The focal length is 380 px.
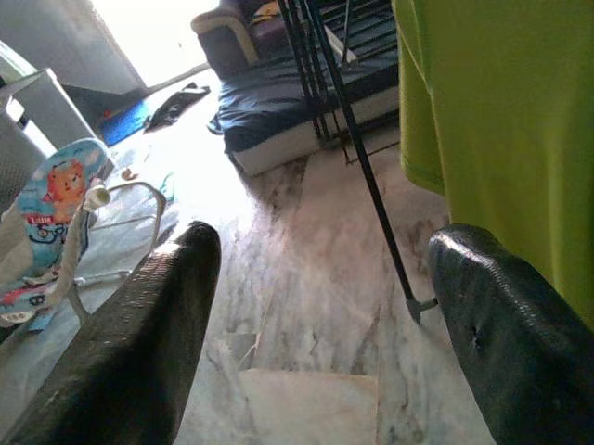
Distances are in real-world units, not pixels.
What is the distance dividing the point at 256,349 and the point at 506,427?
89.7 cm

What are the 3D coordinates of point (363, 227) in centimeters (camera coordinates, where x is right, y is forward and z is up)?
(17.3, 105.0, -1.5)

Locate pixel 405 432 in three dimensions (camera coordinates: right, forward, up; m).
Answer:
(0.193, 0.692, -0.391)

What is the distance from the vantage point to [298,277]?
1011 mm

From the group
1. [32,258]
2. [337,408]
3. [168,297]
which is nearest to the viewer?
[168,297]

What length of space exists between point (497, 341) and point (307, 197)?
1.155m

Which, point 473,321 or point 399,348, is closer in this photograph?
point 473,321

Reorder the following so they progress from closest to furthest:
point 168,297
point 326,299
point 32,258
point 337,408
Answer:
point 168,297
point 337,408
point 326,299
point 32,258

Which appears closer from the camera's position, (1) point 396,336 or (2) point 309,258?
(1) point 396,336

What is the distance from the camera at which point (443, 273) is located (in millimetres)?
90

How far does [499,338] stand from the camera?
0.067m

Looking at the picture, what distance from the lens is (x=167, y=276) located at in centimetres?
6.9

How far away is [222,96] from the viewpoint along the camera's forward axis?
1509 mm

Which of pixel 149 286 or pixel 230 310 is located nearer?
pixel 149 286

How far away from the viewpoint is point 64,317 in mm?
1235

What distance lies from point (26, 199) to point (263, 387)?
1032 millimetres

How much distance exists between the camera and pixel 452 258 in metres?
0.086

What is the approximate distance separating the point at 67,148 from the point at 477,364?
1575 millimetres

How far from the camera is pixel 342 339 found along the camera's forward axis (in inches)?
33.48

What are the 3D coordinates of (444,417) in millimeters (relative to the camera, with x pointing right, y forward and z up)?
(263, 687, -360)

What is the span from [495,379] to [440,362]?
0.767 meters

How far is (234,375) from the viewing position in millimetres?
886

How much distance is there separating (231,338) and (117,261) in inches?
24.59
